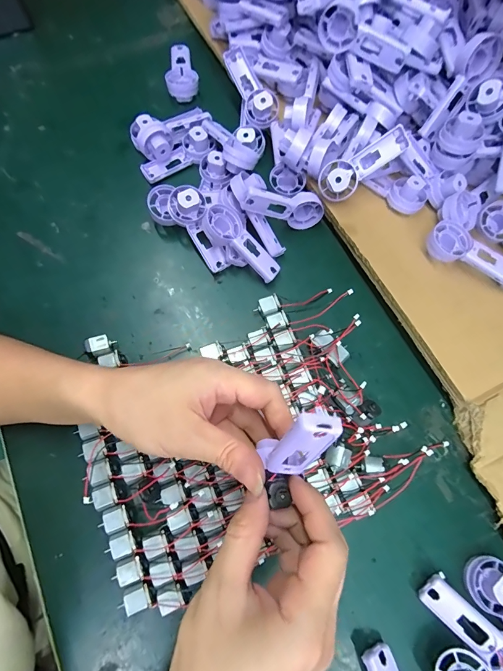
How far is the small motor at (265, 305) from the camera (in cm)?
35.2
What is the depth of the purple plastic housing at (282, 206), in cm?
36.5
